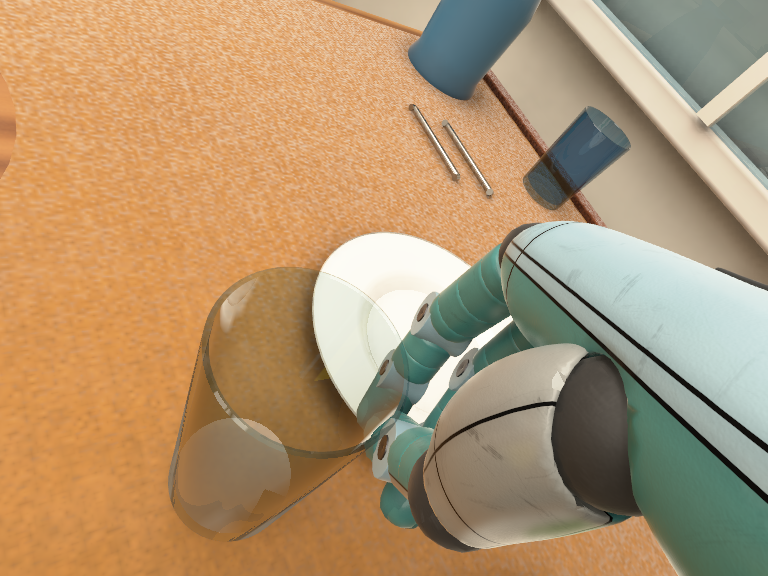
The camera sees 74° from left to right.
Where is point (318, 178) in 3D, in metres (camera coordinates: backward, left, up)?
(-0.438, 0.056, 0.094)

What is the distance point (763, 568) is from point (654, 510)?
0.60 inches

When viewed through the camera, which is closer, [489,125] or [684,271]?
[684,271]

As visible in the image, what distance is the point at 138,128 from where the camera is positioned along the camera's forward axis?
1.195 feet

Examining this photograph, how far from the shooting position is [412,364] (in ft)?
0.633

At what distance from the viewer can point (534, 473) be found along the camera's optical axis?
0.284 feet

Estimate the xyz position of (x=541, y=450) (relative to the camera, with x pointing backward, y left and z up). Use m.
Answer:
(-0.085, -0.026, -0.027)

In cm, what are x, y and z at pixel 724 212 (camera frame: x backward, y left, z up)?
(-74.4, -49.5, 11.0)

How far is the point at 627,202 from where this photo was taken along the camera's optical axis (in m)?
0.848

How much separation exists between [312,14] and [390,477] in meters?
0.600

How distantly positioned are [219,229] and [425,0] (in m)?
1.028

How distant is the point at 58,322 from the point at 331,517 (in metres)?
0.174

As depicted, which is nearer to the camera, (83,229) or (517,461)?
(517,461)

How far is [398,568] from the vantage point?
27.9cm

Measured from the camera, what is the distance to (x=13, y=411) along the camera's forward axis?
0.229 m

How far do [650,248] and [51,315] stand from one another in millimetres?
274

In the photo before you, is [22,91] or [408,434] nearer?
[408,434]

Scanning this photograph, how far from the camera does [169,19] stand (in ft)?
1.500

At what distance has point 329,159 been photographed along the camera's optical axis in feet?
1.515

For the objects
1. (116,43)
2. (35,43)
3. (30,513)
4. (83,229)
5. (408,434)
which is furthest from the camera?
(116,43)

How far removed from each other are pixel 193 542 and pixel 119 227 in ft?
0.610

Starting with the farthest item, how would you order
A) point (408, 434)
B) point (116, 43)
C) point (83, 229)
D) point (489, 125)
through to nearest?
point (489, 125), point (116, 43), point (83, 229), point (408, 434)

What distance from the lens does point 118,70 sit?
0.387m
